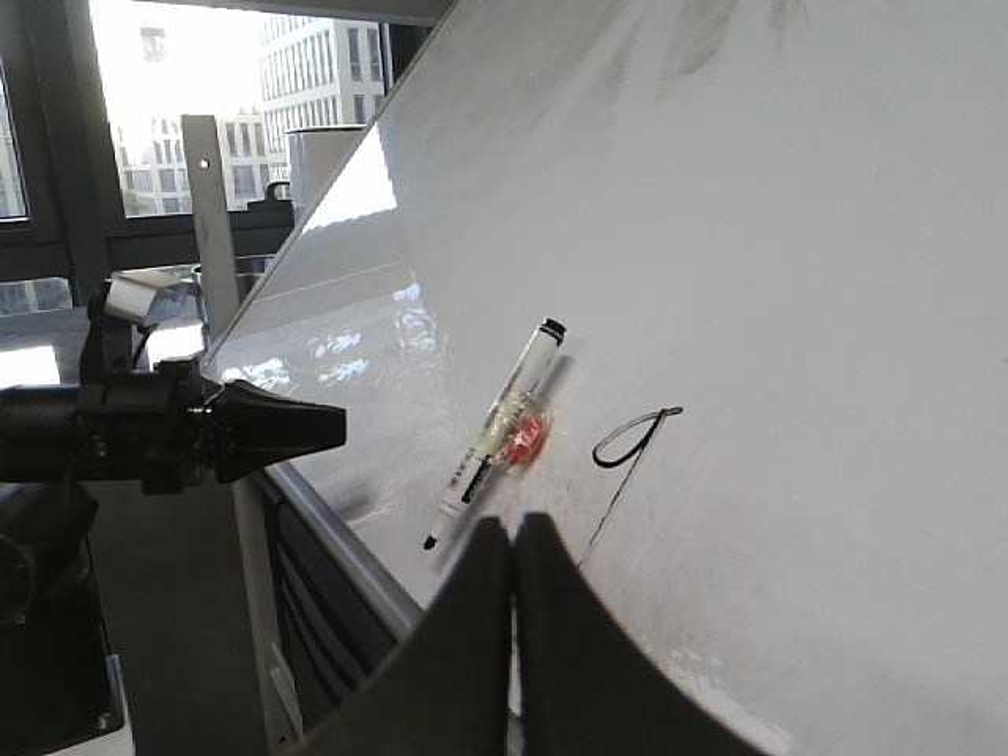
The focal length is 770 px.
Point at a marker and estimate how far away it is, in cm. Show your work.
Pixel: (470, 476)
Edges: (431, 549), (556, 321)
Size in pixels = √((556 - 431)² + (549 - 321)²) = 260 px
Real size ≈ 13.6 cm
Depth = focal length · real size / size in pixels = 770 · 13.6 / 260 = 40.3 cm
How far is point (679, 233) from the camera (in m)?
0.41
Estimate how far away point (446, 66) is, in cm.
81.6
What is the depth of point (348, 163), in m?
0.91
